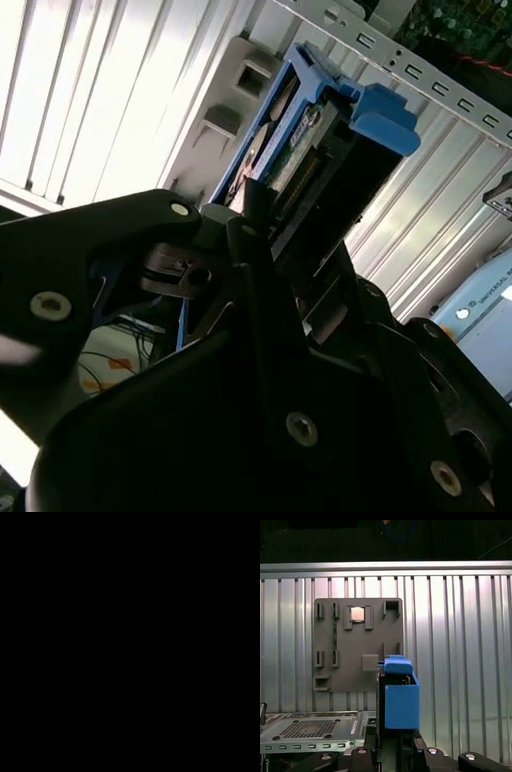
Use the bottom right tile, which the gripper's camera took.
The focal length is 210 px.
What's the range from the camera to pixel x=508, y=704? Answer in cm. A rough figure will do.
Answer: 50 cm
The grey fixture plate at pixel x=359, y=646 — depth? Answer in cm. A rough figure will do.
Answer: 48 cm
what's the real distance the disk at pixel x=400, y=698 to the grey fixture plate at pixel x=359, y=646
Answer in cm. A rough figure will do.
Answer: 37 cm
the depth at the disk at pixel x=400, y=698? Answer in cm. A rough figure will do.
Answer: 12 cm
Based on this photo, what's the distance between pixel x=278, y=572 and pixel x=457, y=549? Answer in cm. A rough figure will do.
Answer: 121 cm
What's the range from the camera to pixel x=278, y=572? Answer in cm. A rough figure will do.
Answer: 49 cm
Quick sanity check: pixel x=327, y=669 more than 60 cm out from the camera?
Answer: No
Which sits in front relative to the camera, pixel x=457, y=549 or pixel x=470, y=594?
Answer: Pixel x=470, y=594
